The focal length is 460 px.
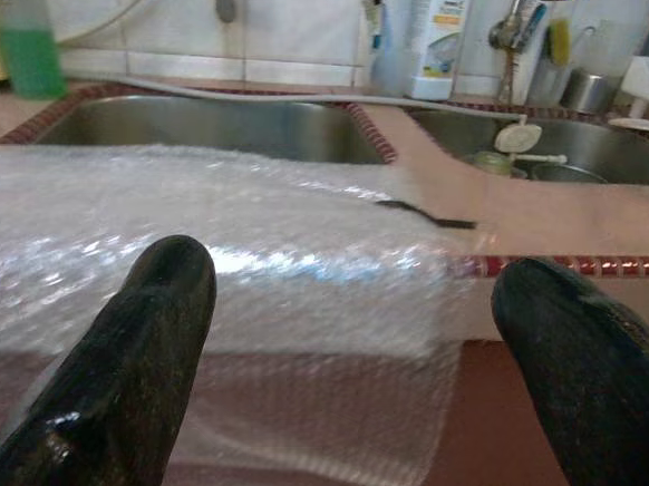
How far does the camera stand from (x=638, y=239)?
38.7 cm

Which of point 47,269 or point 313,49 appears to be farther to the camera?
point 313,49

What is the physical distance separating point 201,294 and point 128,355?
3.1cm

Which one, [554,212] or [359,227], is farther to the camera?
[554,212]

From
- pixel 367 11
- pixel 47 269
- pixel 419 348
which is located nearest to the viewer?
pixel 47 269

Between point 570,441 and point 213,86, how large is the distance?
29.59 inches

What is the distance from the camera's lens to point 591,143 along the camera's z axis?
78.4cm

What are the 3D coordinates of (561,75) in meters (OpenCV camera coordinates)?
(0.409, -0.289, 0.770)

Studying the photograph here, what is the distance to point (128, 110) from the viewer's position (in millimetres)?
687

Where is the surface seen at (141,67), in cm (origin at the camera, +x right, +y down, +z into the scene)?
(-30.4, -29.1, 74.4)

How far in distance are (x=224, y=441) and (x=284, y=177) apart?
0.230 metres

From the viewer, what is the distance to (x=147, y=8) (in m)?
0.703

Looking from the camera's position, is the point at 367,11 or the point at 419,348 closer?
the point at 419,348

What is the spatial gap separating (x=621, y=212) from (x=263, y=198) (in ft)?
1.148

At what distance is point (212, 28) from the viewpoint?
73.4cm

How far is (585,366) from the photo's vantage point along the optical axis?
0.231 ft

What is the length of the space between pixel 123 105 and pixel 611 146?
2.645 ft

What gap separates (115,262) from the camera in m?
0.279

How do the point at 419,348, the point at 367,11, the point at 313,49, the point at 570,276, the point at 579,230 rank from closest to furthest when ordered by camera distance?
the point at 570,276 < the point at 419,348 < the point at 579,230 < the point at 367,11 < the point at 313,49

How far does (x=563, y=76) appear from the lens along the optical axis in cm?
77.6

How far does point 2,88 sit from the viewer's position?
1.992ft

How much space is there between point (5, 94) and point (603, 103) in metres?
0.944

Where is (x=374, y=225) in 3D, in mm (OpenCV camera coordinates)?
(37, -12, 335)
